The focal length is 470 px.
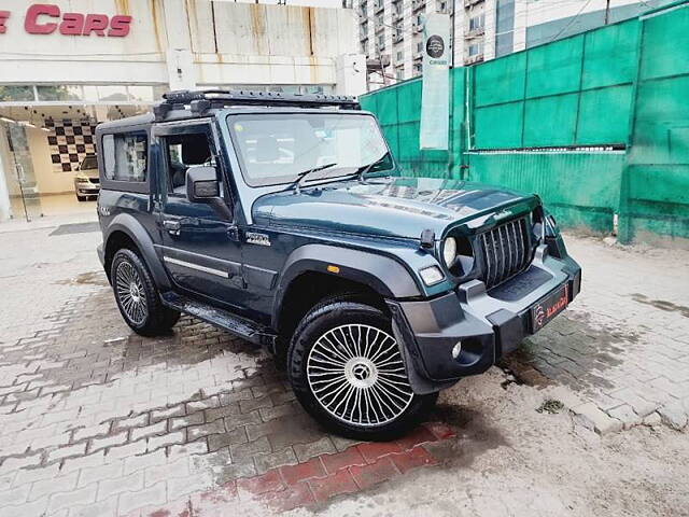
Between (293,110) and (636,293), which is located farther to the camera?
(636,293)

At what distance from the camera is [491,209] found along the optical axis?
2816 mm

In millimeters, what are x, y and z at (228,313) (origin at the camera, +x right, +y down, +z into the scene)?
(-891, 427, 3627)

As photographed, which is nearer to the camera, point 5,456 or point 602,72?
point 5,456

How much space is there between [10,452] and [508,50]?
146 feet

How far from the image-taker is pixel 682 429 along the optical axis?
274 centimetres

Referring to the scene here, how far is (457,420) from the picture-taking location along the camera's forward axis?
293 centimetres

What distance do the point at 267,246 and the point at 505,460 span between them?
187cm

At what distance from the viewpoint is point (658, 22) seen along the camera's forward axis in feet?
18.8

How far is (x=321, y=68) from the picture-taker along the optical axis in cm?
1424

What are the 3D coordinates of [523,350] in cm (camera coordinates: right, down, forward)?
(143, 74, 377)

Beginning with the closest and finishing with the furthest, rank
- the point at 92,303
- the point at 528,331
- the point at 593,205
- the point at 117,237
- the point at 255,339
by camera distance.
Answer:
1. the point at 528,331
2. the point at 255,339
3. the point at 117,237
4. the point at 92,303
5. the point at 593,205

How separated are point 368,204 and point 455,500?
5.35 feet

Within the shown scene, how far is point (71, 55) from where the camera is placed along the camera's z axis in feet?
38.9

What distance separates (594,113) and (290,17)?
32.8 feet

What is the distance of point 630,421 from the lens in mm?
2789

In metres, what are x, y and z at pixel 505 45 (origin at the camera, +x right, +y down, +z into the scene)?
(14.02, -18.52, 41.06)

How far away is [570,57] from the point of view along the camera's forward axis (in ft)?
22.5

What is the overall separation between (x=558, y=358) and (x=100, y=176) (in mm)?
4606

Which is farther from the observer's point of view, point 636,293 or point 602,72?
point 602,72

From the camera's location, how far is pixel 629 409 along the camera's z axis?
2.89m

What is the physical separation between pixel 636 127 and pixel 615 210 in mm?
1126

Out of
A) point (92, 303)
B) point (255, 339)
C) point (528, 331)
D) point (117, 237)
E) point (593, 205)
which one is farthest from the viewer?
point (593, 205)
